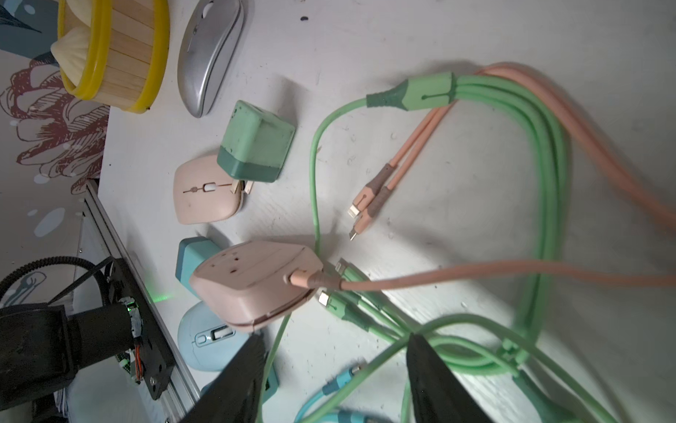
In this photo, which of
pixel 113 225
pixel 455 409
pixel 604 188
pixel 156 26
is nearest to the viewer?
pixel 455 409

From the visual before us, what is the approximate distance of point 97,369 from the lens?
1.564 ft

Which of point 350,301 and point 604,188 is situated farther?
point 350,301

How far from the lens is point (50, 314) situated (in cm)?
27.7

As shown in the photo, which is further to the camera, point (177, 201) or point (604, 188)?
point (177, 201)

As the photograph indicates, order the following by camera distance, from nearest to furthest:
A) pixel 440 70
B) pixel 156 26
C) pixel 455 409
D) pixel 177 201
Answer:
pixel 455 409
pixel 440 70
pixel 177 201
pixel 156 26

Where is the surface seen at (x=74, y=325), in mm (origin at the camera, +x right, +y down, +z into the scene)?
(-315, 126, 295)

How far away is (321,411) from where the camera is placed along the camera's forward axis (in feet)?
0.55

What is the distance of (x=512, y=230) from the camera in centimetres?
11.8

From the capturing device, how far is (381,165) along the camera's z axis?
15.1 centimetres

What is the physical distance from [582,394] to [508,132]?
0.11 metres

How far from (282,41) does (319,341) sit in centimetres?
21.5

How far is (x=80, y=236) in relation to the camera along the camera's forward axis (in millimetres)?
519

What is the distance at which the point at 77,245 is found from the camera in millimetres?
533

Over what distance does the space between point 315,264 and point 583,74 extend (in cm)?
15.1

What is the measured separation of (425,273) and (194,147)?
0.26 meters

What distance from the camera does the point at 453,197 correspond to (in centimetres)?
13.1

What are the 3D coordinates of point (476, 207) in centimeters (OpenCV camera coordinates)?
(7.0, -0.2, 12.5)

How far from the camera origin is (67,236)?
0.51 m

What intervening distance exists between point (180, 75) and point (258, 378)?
0.868ft

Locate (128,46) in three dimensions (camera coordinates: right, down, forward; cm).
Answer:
(-23.0, -16.8, 26.4)

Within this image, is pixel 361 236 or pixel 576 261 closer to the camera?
pixel 576 261

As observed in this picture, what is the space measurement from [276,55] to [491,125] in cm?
16.3
